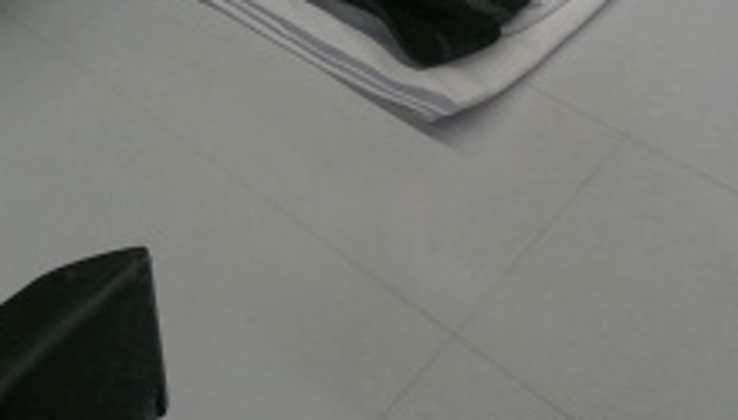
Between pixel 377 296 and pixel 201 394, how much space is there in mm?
57

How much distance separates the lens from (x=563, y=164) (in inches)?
9.37

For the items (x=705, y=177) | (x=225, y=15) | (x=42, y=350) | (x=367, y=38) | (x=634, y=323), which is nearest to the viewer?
(x=42, y=350)

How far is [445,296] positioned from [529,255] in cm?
2.9

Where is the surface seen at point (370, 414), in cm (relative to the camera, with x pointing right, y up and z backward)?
(0.1, -5.6, -20.2)

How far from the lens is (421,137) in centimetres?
25.5

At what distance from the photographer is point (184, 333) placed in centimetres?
22.7

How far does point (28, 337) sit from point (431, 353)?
0.15m

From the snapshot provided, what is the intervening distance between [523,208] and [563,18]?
0.09 m

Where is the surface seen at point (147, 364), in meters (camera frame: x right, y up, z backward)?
(-0.025, -0.018, -0.088)

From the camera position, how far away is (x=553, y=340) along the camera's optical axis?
205 mm

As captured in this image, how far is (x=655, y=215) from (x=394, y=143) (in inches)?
3.54

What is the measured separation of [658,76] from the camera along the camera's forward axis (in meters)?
0.25

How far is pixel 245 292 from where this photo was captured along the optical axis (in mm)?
231

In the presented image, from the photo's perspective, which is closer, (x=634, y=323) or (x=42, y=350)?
(x=42, y=350)

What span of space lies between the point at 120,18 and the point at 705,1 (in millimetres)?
234

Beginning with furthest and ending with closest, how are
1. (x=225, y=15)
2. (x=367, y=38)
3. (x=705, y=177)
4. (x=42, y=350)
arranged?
(x=225, y=15) > (x=367, y=38) > (x=705, y=177) > (x=42, y=350)

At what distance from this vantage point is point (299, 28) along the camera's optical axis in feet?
0.93

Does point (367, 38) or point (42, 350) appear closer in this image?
point (42, 350)

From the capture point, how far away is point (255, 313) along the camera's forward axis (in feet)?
0.74

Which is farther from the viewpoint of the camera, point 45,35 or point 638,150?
point 45,35

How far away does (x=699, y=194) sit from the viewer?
22.3cm

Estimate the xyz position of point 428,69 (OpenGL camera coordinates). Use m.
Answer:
(0.021, 0.049, -0.259)
